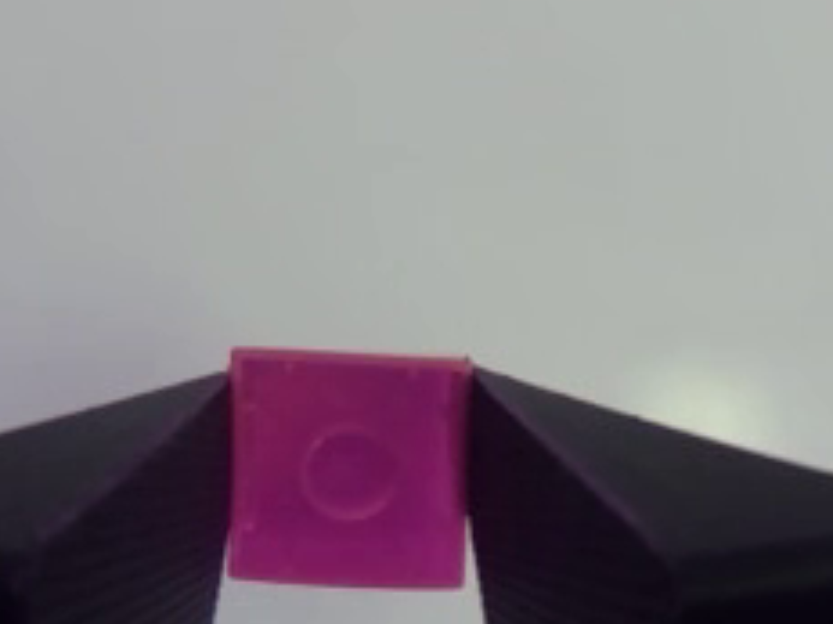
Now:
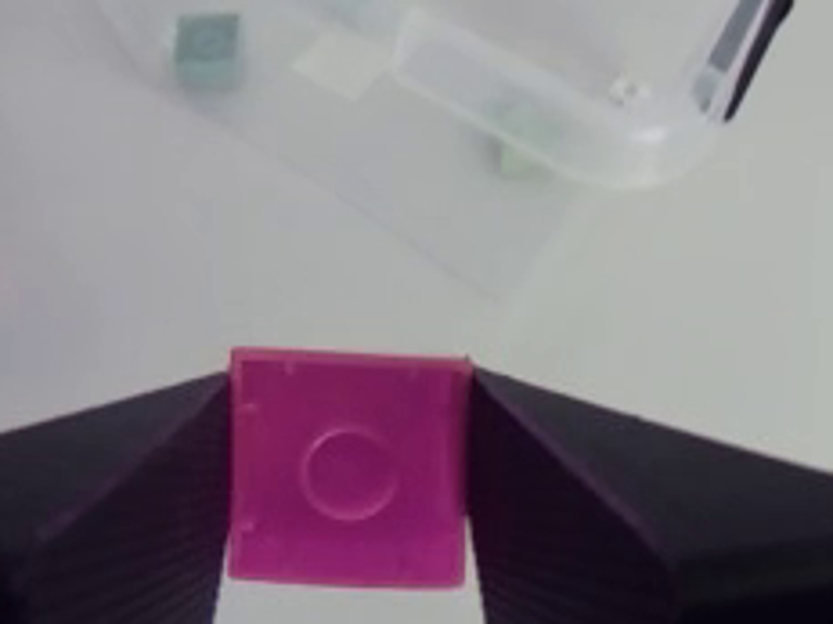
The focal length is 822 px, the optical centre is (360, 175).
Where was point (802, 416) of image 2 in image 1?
out of view
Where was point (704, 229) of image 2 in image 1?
out of view
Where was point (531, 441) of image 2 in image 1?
on the gripper
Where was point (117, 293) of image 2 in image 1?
out of view
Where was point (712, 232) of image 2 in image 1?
out of view
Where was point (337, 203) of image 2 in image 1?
out of view
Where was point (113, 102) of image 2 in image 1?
out of view
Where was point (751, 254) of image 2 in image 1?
out of view
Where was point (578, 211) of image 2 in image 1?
out of view
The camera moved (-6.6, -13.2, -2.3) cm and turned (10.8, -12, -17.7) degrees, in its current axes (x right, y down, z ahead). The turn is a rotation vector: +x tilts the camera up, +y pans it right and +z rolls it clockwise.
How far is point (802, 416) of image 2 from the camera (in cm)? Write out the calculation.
In image 1: out of view, so can't triangulate
Depth by eye ≈ 30.6 cm
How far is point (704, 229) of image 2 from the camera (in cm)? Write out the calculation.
In image 1: out of view, so can't triangulate
Depth by eye ≈ 35.2 cm
